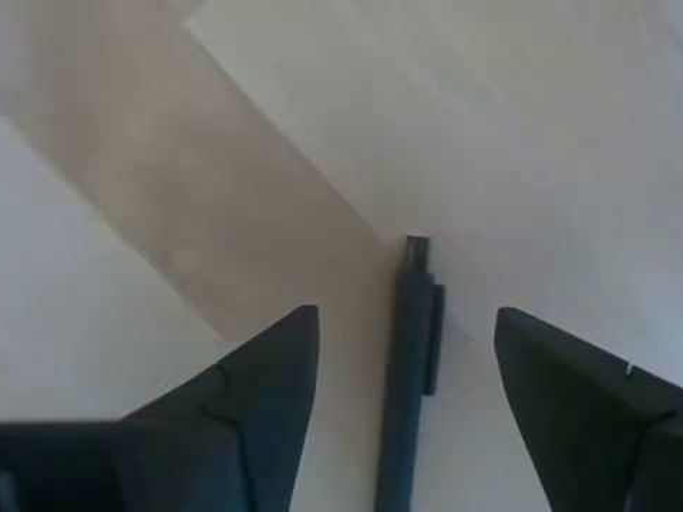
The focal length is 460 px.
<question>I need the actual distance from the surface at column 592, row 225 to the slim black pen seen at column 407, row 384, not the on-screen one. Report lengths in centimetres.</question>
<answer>6.6cm</answer>
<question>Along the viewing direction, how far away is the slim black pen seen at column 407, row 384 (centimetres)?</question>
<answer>12.1cm</answer>
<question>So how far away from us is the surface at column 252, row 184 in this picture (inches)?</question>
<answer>4.7in</answer>
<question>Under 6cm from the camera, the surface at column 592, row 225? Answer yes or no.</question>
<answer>No</answer>
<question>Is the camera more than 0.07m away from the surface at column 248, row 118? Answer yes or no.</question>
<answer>Yes</answer>
